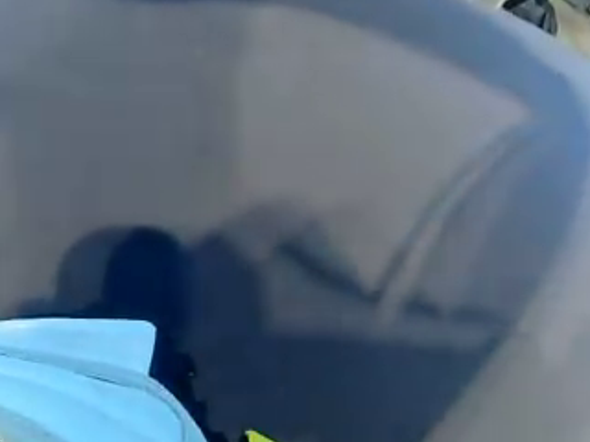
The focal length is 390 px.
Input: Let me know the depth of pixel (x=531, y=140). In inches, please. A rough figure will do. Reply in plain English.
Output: It's about 12 in away.
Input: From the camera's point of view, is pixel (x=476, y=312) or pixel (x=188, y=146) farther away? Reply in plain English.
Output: Pixel (x=476, y=312) sits farther back.
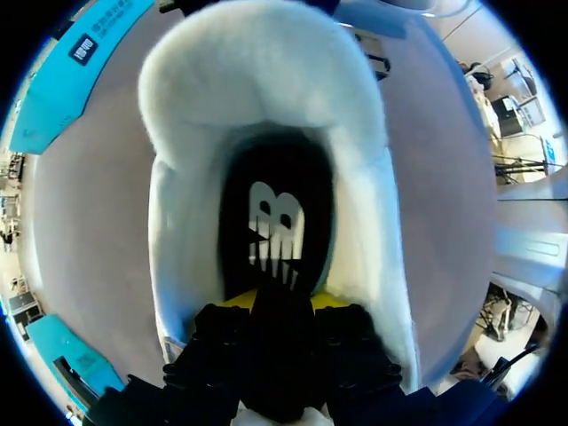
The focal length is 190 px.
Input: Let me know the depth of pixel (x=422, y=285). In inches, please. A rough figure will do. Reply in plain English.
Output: It's about 5 in away.
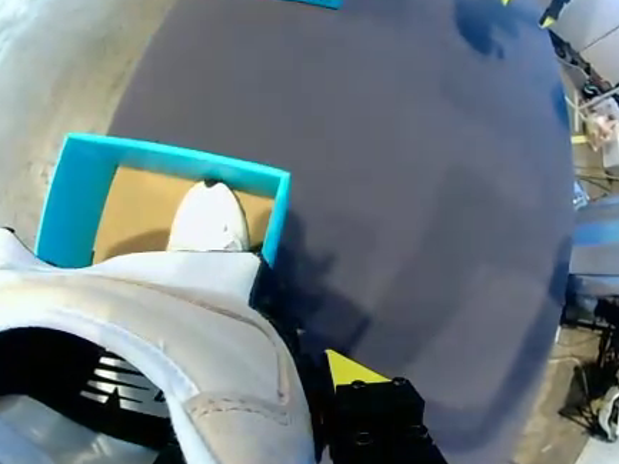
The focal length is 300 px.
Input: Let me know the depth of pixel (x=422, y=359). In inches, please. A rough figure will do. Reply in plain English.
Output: It's about 18 in away.
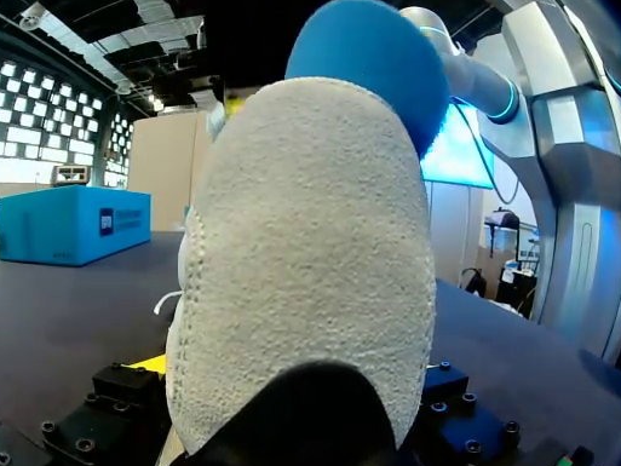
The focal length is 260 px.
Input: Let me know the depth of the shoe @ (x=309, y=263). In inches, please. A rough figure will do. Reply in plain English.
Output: It's about 2 in away.
